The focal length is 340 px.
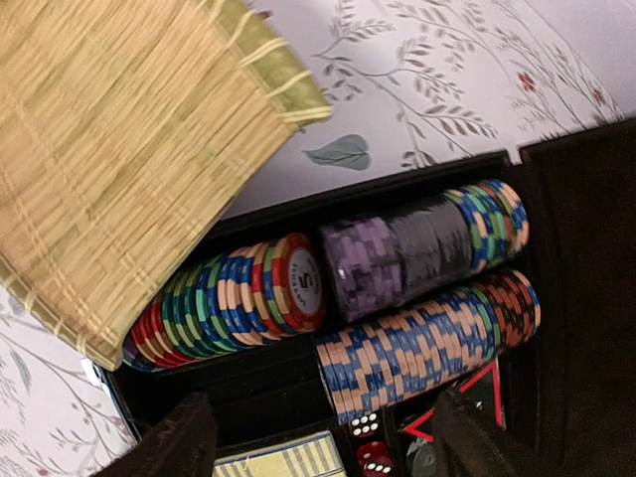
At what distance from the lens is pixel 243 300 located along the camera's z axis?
0.116m

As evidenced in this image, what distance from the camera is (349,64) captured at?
0.161 m

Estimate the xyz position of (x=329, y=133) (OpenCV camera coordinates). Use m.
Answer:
(0.005, -0.050, 0.160)

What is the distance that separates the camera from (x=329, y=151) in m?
0.160

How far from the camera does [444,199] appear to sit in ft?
0.436

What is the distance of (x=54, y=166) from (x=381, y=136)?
0.521 feet

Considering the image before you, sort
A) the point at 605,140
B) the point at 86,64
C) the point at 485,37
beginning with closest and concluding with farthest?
the point at 605,140, the point at 86,64, the point at 485,37

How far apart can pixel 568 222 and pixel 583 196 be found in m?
0.015

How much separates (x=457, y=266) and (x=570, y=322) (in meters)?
0.084

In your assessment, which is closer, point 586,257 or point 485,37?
point 586,257

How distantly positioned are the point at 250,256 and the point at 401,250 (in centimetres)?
5.5

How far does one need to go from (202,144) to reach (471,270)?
11.6 cm

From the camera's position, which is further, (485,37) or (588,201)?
(485,37)

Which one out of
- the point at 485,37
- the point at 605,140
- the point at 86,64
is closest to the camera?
the point at 605,140

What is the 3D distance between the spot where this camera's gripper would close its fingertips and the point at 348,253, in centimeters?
5.3

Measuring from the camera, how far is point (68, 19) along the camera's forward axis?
0.408 feet

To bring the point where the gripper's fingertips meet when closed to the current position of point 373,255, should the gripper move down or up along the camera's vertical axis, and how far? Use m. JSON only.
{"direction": "up", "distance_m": 0.045}

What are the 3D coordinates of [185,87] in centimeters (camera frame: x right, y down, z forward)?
(-5.3, -5.8, 11.7)

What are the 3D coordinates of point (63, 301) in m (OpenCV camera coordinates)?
(-0.099, 0.025, 0.103)

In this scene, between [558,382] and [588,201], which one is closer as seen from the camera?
[588,201]

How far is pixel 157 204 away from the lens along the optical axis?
4.41 inches

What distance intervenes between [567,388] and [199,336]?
0.192 m

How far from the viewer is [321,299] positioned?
141 mm

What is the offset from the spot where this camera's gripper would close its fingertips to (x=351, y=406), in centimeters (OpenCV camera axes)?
(1.1, 1.3, 2.5)

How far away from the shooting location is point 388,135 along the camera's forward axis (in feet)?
0.541

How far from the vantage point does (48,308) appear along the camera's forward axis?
0.100m

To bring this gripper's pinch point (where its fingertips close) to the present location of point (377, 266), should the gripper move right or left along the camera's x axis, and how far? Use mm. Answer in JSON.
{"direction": "right", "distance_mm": 19}
